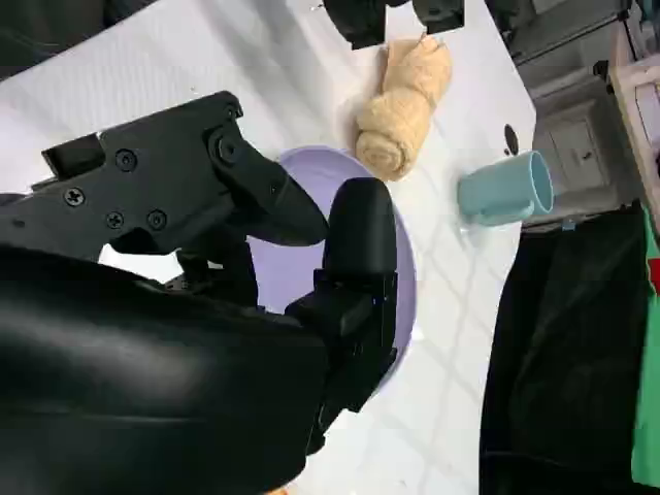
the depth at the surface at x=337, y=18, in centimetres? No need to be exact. 27
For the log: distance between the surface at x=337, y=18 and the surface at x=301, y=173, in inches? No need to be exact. 4
